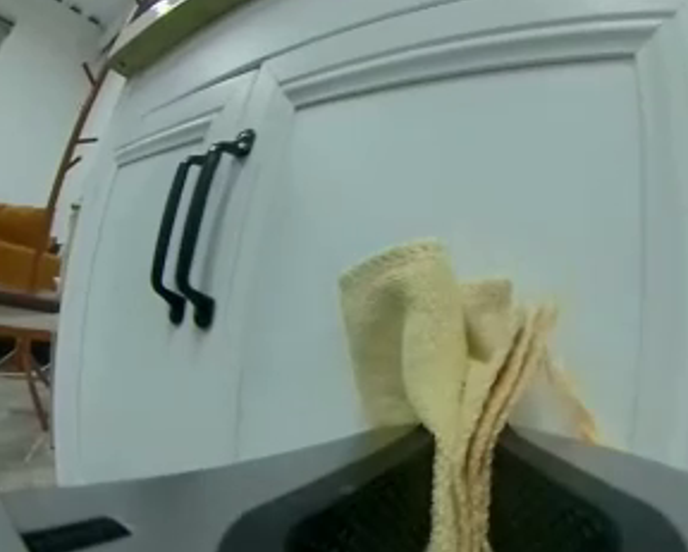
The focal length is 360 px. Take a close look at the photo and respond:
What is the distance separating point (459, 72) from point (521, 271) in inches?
4.08

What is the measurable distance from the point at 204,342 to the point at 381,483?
0.594 feet

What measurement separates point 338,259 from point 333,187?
0.039 meters

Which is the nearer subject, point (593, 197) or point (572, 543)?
point (572, 543)

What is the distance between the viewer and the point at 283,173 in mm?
216

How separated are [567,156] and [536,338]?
0.251ft

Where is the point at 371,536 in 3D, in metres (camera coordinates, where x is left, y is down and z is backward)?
(-0.003, 0.062, -0.078)

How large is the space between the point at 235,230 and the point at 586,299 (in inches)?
7.71

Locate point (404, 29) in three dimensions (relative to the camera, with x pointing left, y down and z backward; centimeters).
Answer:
(-2.6, -13.7, -17.5)

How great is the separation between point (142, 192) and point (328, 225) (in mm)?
253

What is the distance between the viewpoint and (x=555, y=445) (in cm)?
8.1

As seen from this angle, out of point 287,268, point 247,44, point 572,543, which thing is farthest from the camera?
point 247,44

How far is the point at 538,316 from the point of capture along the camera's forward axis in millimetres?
95

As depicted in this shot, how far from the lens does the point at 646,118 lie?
3.80 inches

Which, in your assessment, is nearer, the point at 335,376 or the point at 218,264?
the point at 335,376

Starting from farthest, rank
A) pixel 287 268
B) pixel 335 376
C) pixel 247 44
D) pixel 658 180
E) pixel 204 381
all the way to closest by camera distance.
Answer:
pixel 247 44 > pixel 204 381 > pixel 287 268 > pixel 335 376 > pixel 658 180

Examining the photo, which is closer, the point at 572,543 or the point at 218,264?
the point at 572,543

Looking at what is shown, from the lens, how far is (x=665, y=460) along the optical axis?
8.1 centimetres

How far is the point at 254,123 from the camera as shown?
240mm

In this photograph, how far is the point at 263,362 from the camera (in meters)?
0.199

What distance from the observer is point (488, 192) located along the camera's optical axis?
135 mm

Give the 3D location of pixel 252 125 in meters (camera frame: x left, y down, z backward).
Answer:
(0.066, -0.099, -0.241)

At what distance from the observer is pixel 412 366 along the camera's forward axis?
0.109m
